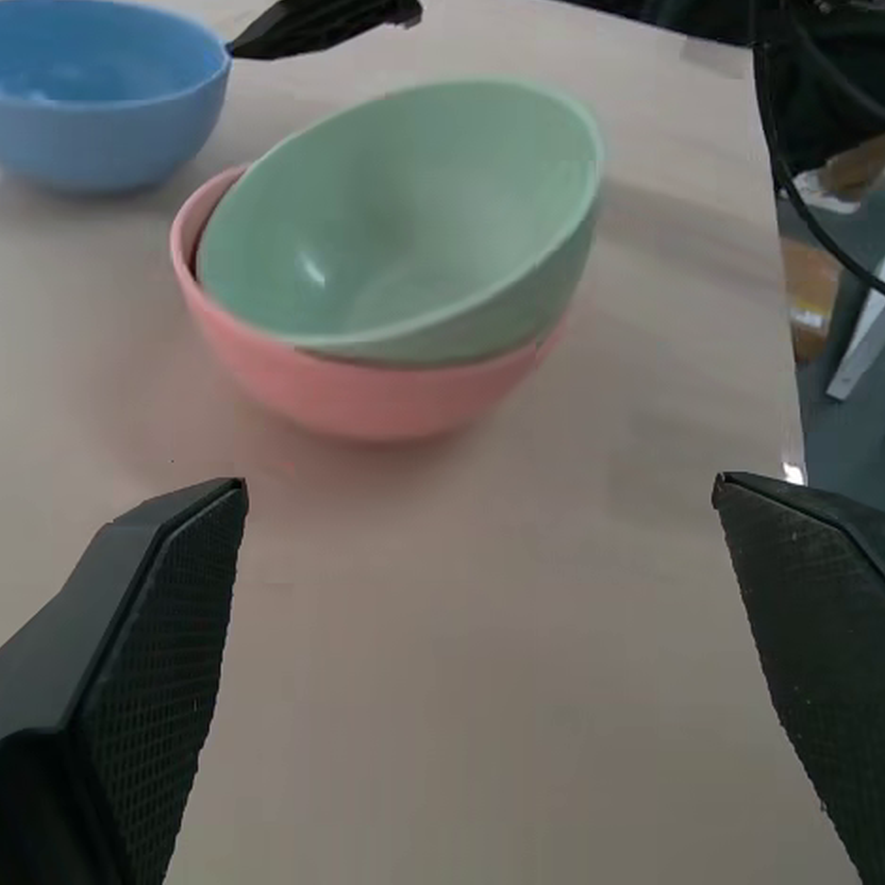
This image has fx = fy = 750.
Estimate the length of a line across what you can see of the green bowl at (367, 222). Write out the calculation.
Actual size ≈ 12.5 cm
Opposite edges: (210, 222), (593, 222)
Size in pixels = 593 - 210 = 383 px
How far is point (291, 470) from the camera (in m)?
0.241
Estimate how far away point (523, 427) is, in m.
0.273
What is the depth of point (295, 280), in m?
0.278
